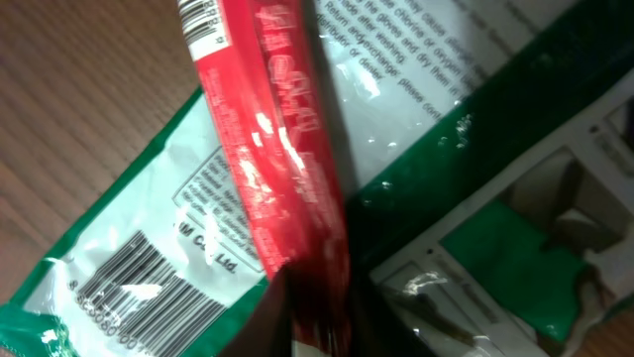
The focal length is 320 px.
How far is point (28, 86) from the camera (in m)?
0.103
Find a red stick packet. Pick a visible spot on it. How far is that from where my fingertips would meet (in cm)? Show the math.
Where the fingertips would meet: at (313, 295), depth ≈ 9.5 cm
Red stick packet: at (254, 64), depth ≈ 7.2 cm
Ahead = object depth - fingertip depth = 7.2 - 9.5 = -2.3 cm
Right of the fingertips ≈ -1.3 cm
Down from the fingertips ≈ -6.0 cm
Total distance = √(ahead² + right² + down²) = √((-2.3)² + (-1.3)² + (-6.0)²) = 6.6 cm
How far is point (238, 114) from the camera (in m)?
0.076
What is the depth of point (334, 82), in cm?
8.5
